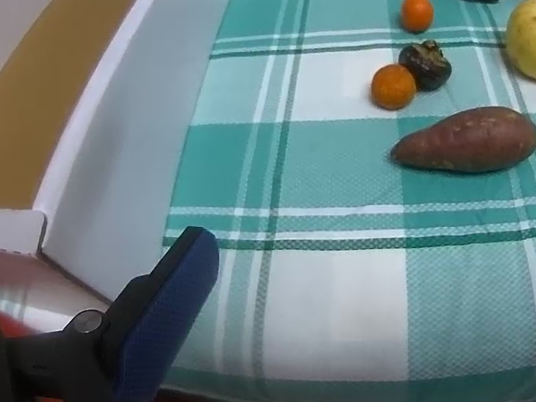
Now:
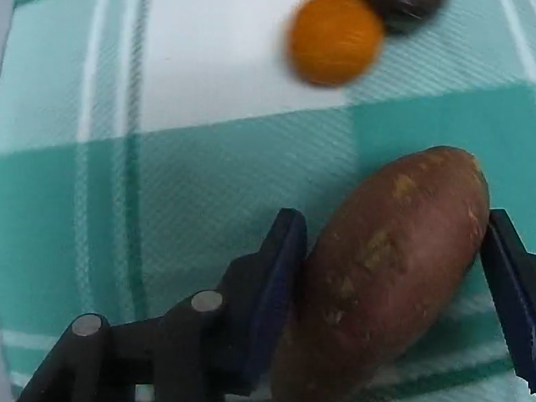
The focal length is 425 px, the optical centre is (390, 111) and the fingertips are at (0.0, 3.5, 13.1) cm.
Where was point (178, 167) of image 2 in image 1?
[308, 137]
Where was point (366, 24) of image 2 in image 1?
[408, 79]
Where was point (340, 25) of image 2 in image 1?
[395, 77]
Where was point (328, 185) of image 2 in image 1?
[384, 151]
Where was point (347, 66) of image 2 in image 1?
[397, 97]
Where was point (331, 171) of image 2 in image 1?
[386, 145]
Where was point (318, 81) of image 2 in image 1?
[383, 106]
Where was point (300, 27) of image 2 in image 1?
[376, 80]
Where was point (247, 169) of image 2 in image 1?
[344, 140]
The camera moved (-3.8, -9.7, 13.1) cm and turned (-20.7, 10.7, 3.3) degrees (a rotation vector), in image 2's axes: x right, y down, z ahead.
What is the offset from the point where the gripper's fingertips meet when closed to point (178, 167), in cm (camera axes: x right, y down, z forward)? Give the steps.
Match in image 1: (308, 137)
Lens distortion: significant, but it mostly cancels in the depth
Corrected for the turn = (308, 137) rotated by (20.7, -10.7, -3.3) degrees = (212, -16)
Parallax in y = -16 − 167 = -183 px
Pixels from centre = -16 − 111 = -127 px
Depth = (focal length × move down − pixels from centre × move ahead) / parallax = (425 × (-9.7) − (-127) × 13.1) / (-183) = (-4122.5 − (-1663.7)) / (-183) = -2458.8 / (-183) = 13.4 cm
Right of the camera ≈ -7.4 cm
Down from the camera ≈ 2.0 cm
From the fingertips = (right, down, depth) − fingertips = (-7.4, 2.0, 13.4) − (0.0, 3.5, 13.1) = (-7.4, -1.5, 0.3) cm
Is that point where the fingertips would close? no
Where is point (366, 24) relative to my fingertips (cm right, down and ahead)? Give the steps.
Match in image 1: (408, 79)
Lens distortion: small
Corrected for the turn = (408, 79) rotated by (20.7, -10.7, -3.3) degrees = (318, -88)
Parallax in y = -88 − 24 = -112 px
Pixels from centre = -88 − 111 = -199 px
Depth = (focal length × move down − pixels from centre × move ahead) / parallax = (425 × (-9.7) − (-199) × 13.1) / (-112) = (-4122.5 − (-2606.9)) / (-112) = -1515.6 / (-112) = 13.5 cm
Right of the camera = (x − centre x) × depth / focal length = (366 − 390) × 13.5 / 425 = -0.8 cm
Down from the camera = (y − centre y) × depth / focal length = (24 − 111) × 13.5 / 425 = -2.8 cm
From the fingertips = (right, down, depth) − fingertips = (-0.8, -2.8, 13.5) − (0.0, 3.5, 13.1) = (-0.8, -6.3, 0.4) cm
Is that point where the fingertips would close? no
